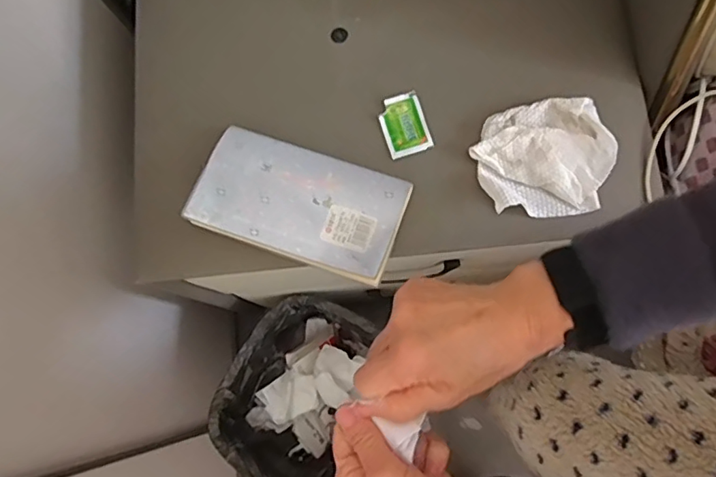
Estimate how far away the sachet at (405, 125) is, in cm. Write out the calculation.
Edges: (394, 95), (413, 154)
Physical size ≈ 5.7 cm
Size in the image = √((413 − 394)² + (154 − 95)²) = 62 px
Focal length ≈ 540 px
Depth = focal length × physical size / size in the image = 540 × 5.7 / 62 = 49.6 cm
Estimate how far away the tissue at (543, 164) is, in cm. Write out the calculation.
Edges: (468, 153), (618, 153)
Physical size ≈ 13.2 cm
Size in the image = 618 − 468 = 150 px
Depth = focal length × physical size / size in the image = 540 × 13.2 / 150 = 47.5 cm
